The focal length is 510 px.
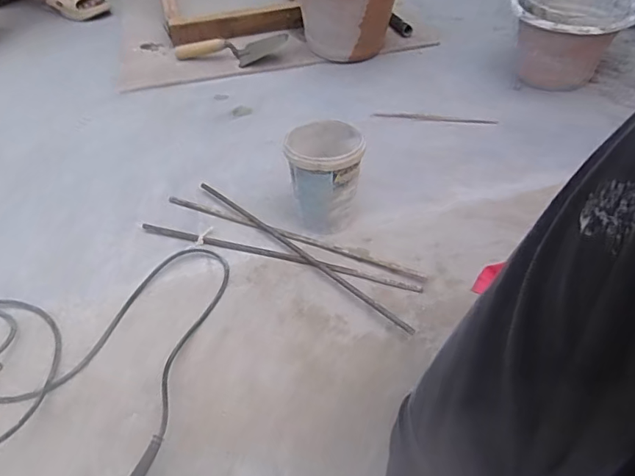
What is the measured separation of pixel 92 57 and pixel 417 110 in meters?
0.846

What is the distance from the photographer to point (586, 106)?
1.070 metres

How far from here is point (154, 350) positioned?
68.8 centimetres

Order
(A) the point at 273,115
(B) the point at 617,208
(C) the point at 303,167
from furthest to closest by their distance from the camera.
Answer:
(A) the point at 273,115, (C) the point at 303,167, (B) the point at 617,208

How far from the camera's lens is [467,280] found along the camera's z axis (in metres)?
0.760

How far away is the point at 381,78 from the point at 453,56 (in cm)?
23.8

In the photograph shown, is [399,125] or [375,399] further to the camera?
[399,125]

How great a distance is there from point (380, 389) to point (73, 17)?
1369mm

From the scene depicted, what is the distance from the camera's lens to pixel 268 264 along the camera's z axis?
77.9 centimetres

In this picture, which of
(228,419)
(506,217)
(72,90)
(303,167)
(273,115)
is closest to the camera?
(228,419)

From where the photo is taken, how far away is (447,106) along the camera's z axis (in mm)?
1087

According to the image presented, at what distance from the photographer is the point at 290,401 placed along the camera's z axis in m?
0.634

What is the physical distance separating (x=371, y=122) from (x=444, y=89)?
0.699 feet

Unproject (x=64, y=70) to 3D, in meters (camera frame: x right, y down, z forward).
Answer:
(-0.628, -0.412, 1.267)

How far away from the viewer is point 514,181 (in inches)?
35.93

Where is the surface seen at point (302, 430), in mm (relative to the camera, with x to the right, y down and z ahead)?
(-19, 238, 612)

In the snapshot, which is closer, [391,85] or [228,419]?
[228,419]

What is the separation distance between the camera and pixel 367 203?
86.2cm

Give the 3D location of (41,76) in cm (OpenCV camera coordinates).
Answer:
(-67.0, -39.0, 124.0)

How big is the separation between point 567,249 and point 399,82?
3.383ft

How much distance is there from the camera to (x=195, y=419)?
615 mm

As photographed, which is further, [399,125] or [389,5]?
[389,5]

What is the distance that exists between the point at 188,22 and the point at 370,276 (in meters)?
0.883
